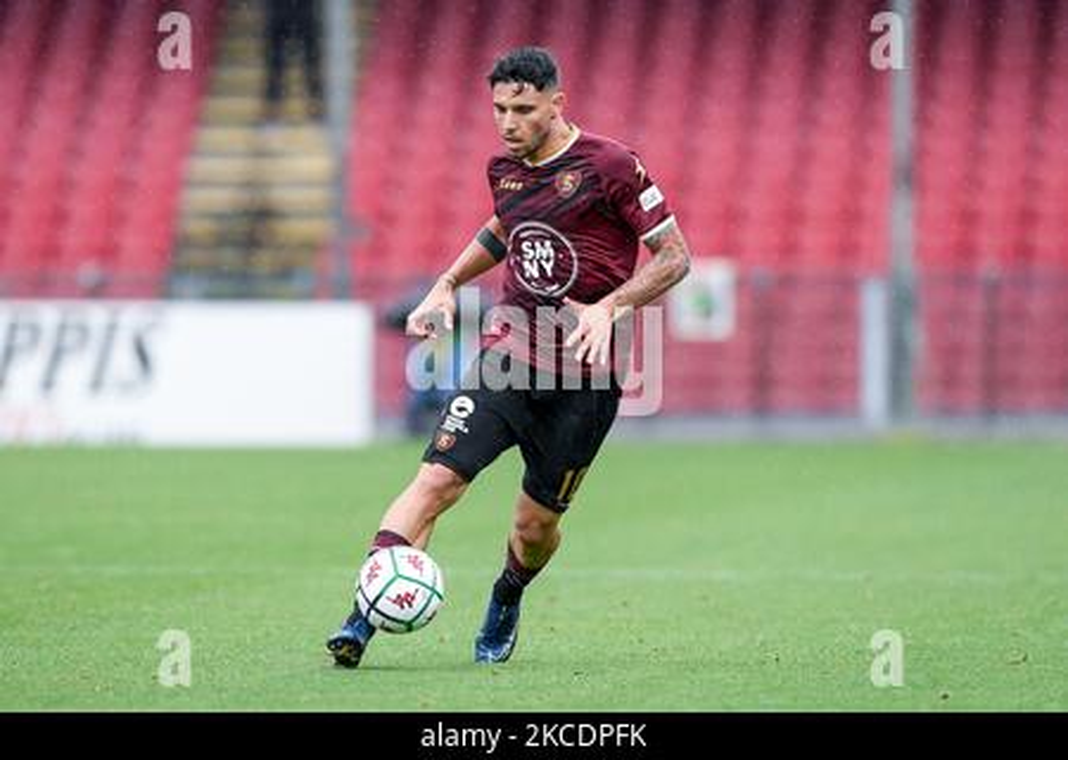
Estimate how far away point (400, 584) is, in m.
16.14
